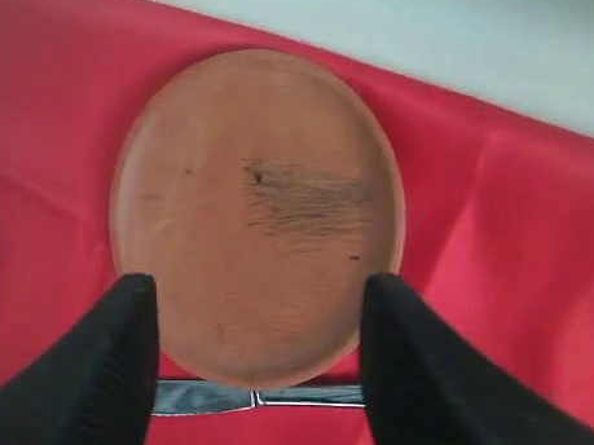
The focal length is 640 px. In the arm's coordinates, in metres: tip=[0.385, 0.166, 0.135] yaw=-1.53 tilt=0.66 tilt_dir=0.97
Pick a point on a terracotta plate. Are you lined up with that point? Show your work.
Terracotta plate: pixel (256, 190)
Spot straight below the gripper: (454, 239)
Error right in the picture ~ -0.086 m
Error up in the picture ~ 0.016 m
Picture right, in the arm's axes = (cos(yaw), sin(yaw)) = (cos(-1.53), sin(-1.53)) = (0.041, -0.999)
Picture up, in the arm's axes = (-sin(yaw), cos(yaw)) = (0.999, 0.041)
Move = error right * picture right + error up * picture up = -0.086 * (0.041, -0.999) + 0.016 * (0.999, 0.041) = (0.012, 0.087) m
New position = tip + move = (0.385, 0.166) + (0.012, 0.087) = (0.397, 0.253) m
Length of the move = sqrt(0.012**2 + 0.087**2) = 0.088 m
Lined up (within 0.02 m)? 0.088 >= 0.02, so no
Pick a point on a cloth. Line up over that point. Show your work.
Cloth: pixel (16, 84)
Spot straight below the gripper: (454, 239)
Error right in the picture ~ -0.255 m
Error up in the picture ~ 0.070 m
Picture right, in the arm's axes = (cos(yaw), sin(yaw)) = (cos(-1.53), sin(-1.53)) = (0.041, -0.999)
Picture up, in the arm's axes = (-sin(yaw), cos(yaw)) = (0.999, 0.041)
Move = error right * picture right + error up * picture up = -0.255 * (0.041, -0.999) + 0.070 * (0.999, 0.041) = (0.059, 0.258) m
New position = tip + move = (0.385, 0.166) + (0.059, 0.258) = (0.444, 0.424) m
Length of the move = sqrt(0.059**2 + 0.258**2) = 0.265 m
Lined up before moving (within 0.02 m)? 0.265 >= 0.02, so no
